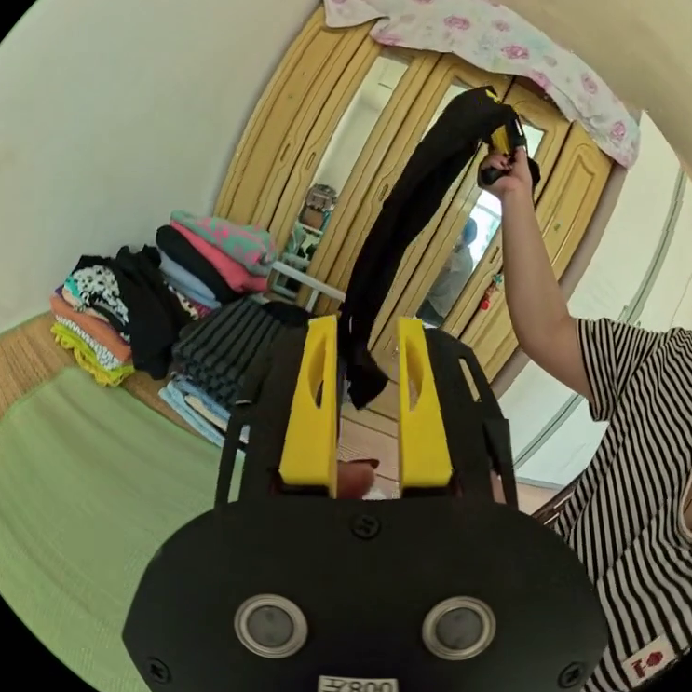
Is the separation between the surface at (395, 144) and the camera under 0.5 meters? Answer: No
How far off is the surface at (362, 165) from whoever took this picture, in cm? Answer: 120.9 centimeters
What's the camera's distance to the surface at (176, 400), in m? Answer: 0.730 meters
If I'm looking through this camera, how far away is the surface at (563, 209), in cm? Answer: 93.2 centimeters
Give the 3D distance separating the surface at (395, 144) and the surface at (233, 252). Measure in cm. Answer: 101.1 centimeters
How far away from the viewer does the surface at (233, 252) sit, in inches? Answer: 41.0 inches
